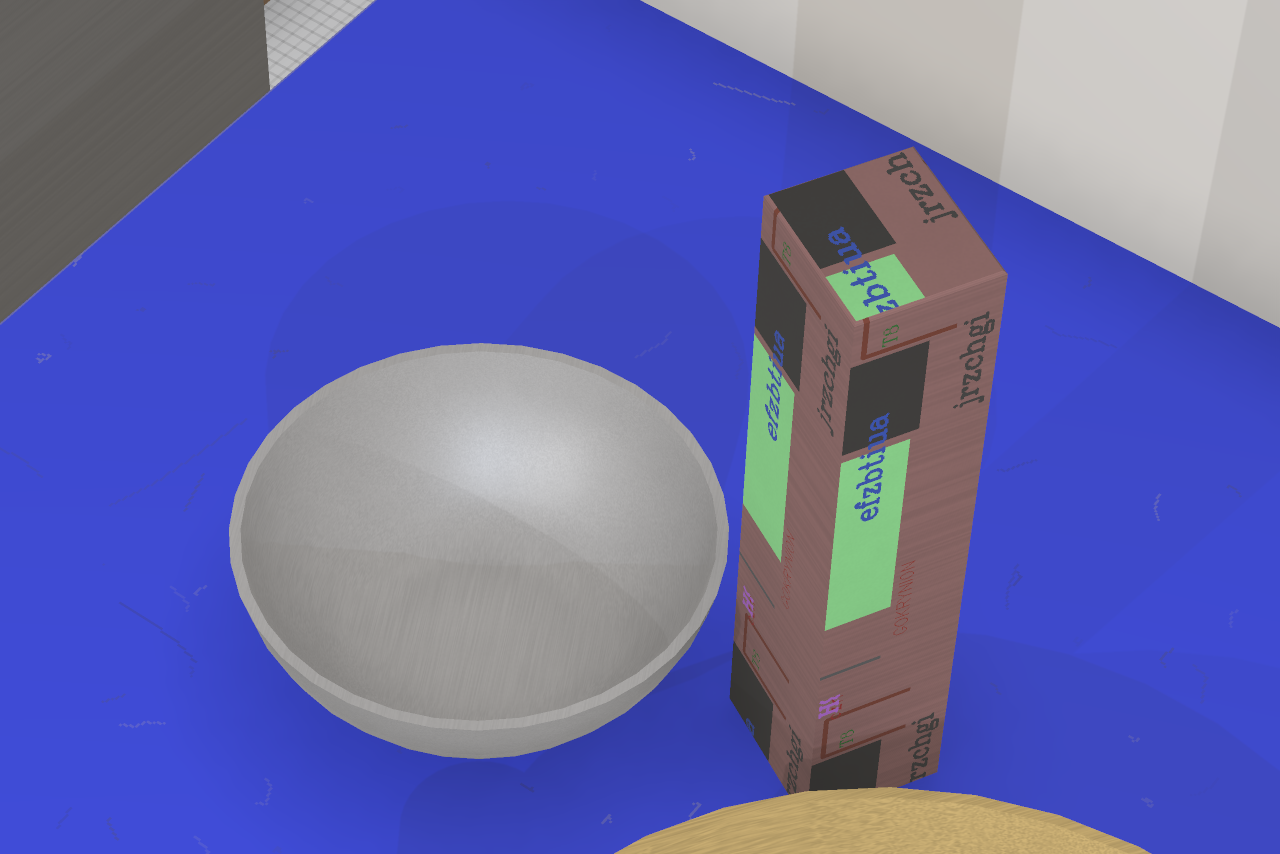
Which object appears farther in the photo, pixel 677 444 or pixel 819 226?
pixel 677 444

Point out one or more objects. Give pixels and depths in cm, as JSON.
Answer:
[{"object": "box", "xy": [861, 471], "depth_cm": 85.7}]

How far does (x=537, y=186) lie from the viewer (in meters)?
1.109

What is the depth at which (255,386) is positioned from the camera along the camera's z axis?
1.054 m

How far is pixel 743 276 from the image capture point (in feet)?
3.566

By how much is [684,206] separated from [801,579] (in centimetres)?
22.9

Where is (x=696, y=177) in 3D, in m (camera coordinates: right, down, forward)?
(0.017, -0.075, 1.113)

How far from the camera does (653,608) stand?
98.6cm

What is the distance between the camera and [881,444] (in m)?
0.852

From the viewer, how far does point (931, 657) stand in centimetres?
92.9

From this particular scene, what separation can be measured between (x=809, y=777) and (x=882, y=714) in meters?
0.025

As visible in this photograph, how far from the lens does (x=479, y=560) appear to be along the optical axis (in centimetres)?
101.0

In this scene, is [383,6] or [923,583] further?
[383,6]

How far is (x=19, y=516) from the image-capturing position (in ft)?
3.351

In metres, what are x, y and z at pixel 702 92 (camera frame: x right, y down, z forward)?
(0.019, -0.102, 1.137)

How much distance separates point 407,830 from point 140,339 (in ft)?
0.619

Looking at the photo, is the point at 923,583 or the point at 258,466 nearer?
the point at 923,583

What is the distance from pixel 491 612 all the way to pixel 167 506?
9.8 cm
